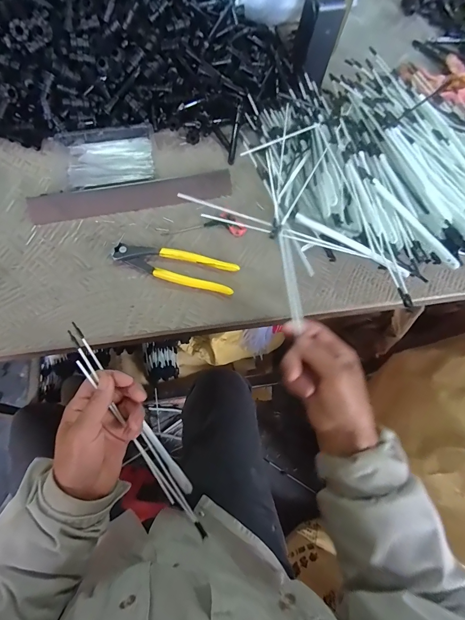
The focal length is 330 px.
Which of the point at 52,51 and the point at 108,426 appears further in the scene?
the point at 52,51

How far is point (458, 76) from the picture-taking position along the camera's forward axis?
2.171 ft

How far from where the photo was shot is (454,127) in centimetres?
49.1

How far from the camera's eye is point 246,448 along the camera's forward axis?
0.563 meters

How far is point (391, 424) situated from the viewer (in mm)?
709

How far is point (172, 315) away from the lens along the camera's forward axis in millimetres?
407

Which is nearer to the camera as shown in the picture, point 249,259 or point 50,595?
point 50,595

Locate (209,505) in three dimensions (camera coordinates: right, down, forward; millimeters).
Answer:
(-37, 299, 498)

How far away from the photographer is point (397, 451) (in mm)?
332

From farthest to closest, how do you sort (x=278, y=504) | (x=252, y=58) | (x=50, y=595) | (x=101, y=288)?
(x=278, y=504), (x=252, y=58), (x=101, y=288), (x=50, y=595)

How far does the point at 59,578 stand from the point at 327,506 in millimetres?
258

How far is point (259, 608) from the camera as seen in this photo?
23.3cm

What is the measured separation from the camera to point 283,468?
109.2 centimetres

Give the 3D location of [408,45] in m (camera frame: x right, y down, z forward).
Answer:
(0.375, -0.569, 0.737)

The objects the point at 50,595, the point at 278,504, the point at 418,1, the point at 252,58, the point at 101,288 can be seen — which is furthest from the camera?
the point at 278,504

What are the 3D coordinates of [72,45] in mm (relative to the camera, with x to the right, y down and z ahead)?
(-244, -403, 489)

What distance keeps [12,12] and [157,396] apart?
88.8 centimetres

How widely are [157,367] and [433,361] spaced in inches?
27.46

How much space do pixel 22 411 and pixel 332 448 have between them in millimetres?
525

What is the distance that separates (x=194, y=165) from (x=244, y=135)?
0.098m

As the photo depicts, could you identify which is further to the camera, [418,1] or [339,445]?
[418,1]

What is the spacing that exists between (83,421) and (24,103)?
19.22 inches

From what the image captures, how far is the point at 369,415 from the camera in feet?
1.043
